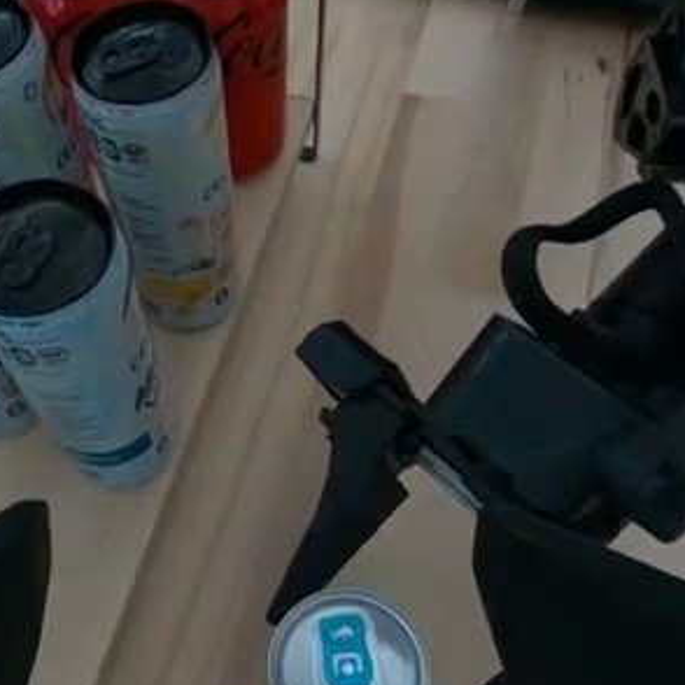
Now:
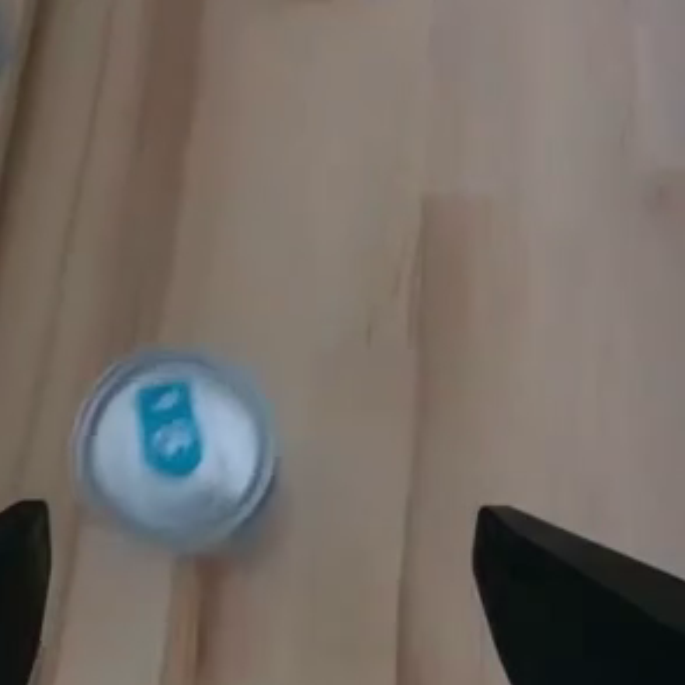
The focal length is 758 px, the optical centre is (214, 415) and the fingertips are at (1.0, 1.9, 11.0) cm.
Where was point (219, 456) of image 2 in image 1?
out of view
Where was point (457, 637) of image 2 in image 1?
out of view
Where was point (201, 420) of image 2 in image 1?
[374, 657]
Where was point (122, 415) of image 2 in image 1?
[308, 633]
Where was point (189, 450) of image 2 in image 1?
[361, 676]
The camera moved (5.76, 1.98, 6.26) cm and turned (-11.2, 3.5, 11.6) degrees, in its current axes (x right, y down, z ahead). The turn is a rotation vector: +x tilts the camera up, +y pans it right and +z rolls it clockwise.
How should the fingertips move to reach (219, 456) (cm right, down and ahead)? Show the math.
In image 1: out of view, so can't triangulate
Estimated depth ≈ 18.8 cm
Right of the camera = (x - centre x) · depth / focal length = (219 - 214) · 18.8 / 758 = 0.1 cm
Down from the camera = (y - centre y) · depth / focal length = (456 - 415) · 18.8 / 758 = 1.0 cm
From the fingertips = (right, down, depth) - fingertips = (0.1, 1.0, 18.8) - (1.0, 1.9, 11.0) = (-0.9, -0.9, 7.8) cm
If I closed now, would that point be between the fingertips? no
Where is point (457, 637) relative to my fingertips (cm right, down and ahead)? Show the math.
In image 1: out of view, so can't triangulate
Estimated depth ≈ 29.6 cm
Right of the camera = (x - centre x) · depth / focal length = (457 - 214) · 29.6 / 758 = 9.5 cm
Down from the camera = (y - centre y) · depth / focal length = (637 - 415) · 29.6 / 758 = 8.7 cm
From the fingertips = (right, down, depth) - fingertips = (9.5, 8.7, 29.6) - (1.0, 1.9, 11.0) = (8.5, 6.8, 18.6) cm
If I closed now, would that point be between the fingertips? no
